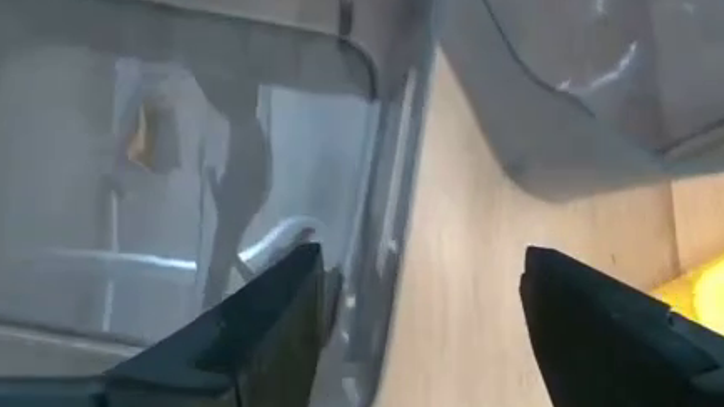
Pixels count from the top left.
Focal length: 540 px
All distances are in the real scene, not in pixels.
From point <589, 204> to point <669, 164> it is 0.036 m.
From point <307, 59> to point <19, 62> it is 0.104 m.
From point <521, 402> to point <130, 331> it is 0.130 m.
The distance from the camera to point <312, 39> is 0.201 m.
